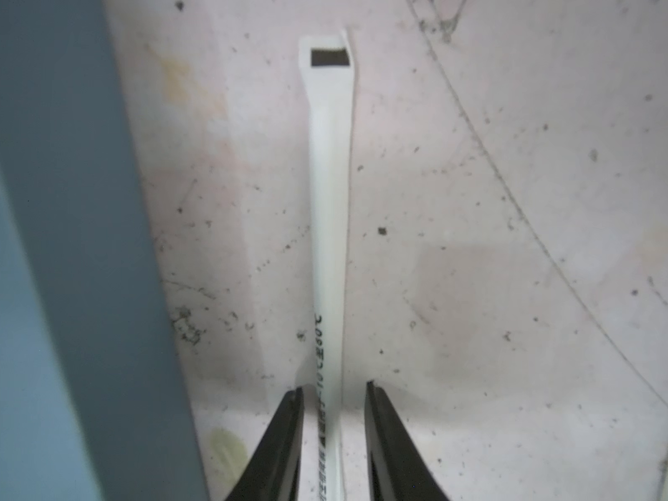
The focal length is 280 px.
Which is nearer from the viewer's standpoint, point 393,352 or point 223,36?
point 223,36

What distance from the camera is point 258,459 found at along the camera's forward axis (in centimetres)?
6.6

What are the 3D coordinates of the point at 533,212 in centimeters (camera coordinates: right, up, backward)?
(6.0, 1.1, -8.5)

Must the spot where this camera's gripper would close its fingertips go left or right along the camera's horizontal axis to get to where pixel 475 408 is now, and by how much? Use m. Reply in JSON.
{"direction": "right", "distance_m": 0.051}

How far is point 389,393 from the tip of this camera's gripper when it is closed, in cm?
2.1

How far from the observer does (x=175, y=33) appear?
73 millimetres

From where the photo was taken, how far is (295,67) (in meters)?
0.075

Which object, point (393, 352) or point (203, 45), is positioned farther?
point (393, 352)

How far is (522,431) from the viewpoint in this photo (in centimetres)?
10.4

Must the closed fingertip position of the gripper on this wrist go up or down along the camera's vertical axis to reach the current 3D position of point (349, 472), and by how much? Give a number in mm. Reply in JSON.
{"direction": "down", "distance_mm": 29}

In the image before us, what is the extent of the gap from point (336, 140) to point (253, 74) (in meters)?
0.028

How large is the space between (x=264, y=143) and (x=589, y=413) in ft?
0.463

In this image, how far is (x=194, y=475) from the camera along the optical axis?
0.330 feet

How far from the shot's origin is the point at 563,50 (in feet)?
0.248

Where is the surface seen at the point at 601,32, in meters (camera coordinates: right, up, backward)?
(0.071, 0.054, -0.075)

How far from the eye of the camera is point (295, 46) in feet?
0.244

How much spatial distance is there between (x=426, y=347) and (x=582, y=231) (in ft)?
0.191

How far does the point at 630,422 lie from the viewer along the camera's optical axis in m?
0.103

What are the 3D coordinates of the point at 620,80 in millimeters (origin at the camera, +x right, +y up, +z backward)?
(79, 44, -77)

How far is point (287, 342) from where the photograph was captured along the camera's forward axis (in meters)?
0.095

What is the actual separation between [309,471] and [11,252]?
0.109 metres

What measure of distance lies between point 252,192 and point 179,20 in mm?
45

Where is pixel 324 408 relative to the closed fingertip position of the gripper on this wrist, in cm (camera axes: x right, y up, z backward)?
(-0.3, -0.2, -0.3)
